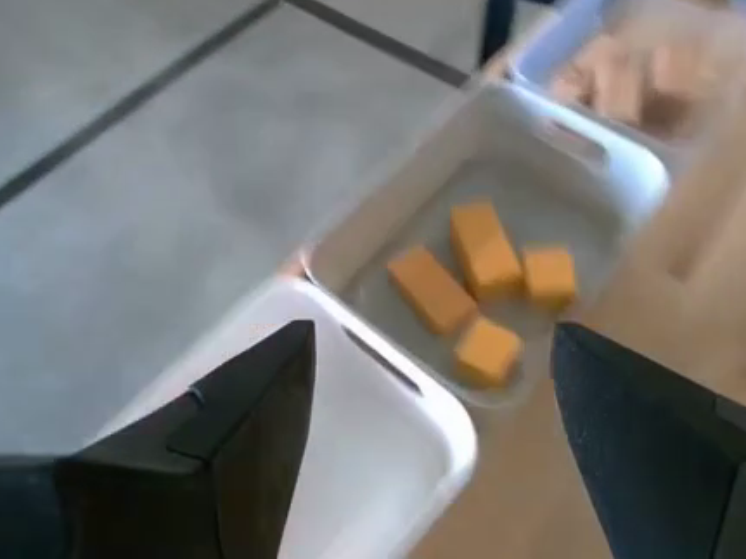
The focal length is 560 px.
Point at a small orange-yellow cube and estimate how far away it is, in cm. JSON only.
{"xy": [547, 258], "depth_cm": 35.9}
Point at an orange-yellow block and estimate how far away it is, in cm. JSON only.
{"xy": [435, 296], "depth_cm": 36.1}
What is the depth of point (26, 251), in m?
1.434
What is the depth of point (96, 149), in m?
1.614
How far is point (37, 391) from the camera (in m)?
1.231
